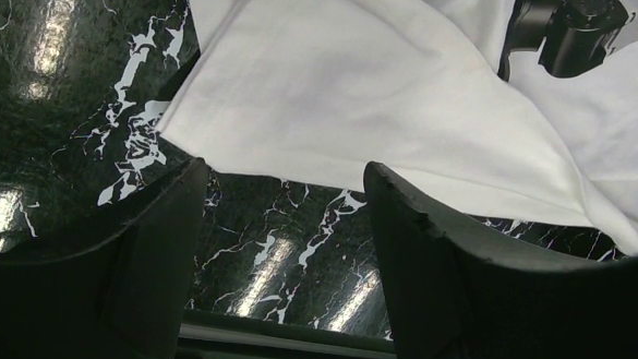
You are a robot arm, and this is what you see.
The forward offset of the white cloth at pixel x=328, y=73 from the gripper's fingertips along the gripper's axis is 9 centimetres.
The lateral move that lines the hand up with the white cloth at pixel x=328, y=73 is 2 centimetres to the right.
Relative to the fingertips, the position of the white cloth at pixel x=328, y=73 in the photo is higher.
